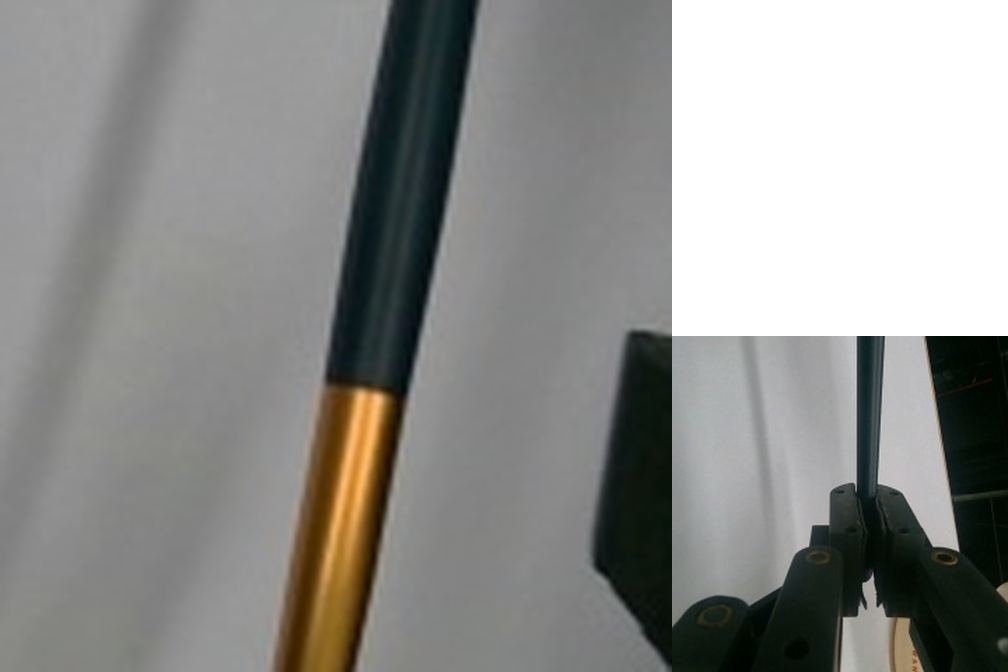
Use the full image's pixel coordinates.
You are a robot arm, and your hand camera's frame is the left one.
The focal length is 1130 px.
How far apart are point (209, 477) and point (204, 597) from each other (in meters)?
0.022

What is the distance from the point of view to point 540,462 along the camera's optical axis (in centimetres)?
20.0

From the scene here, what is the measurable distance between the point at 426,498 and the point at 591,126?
0.066 m

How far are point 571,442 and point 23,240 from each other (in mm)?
98

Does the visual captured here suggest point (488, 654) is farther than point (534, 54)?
Yes

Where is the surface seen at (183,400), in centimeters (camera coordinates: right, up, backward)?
(-2.7, -1.1, -19.1)

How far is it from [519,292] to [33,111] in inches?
3.33

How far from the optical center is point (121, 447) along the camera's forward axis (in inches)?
7.53

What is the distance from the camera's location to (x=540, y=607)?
0.205 metres

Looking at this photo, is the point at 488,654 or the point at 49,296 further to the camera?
the point at 488,654

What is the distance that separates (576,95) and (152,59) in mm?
67

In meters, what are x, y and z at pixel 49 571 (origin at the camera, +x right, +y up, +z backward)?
(-0.051, -0.042, -0.195)

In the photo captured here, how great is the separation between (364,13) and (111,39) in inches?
1.57

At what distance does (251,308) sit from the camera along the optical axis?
189mm

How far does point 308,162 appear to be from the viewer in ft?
0.606

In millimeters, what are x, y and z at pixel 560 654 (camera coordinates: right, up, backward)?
(38, -56, -208)

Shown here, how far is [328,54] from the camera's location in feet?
0.595

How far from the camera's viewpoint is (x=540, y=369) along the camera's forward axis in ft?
0.643

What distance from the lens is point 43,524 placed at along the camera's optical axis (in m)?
0.193

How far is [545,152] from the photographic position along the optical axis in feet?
0.618
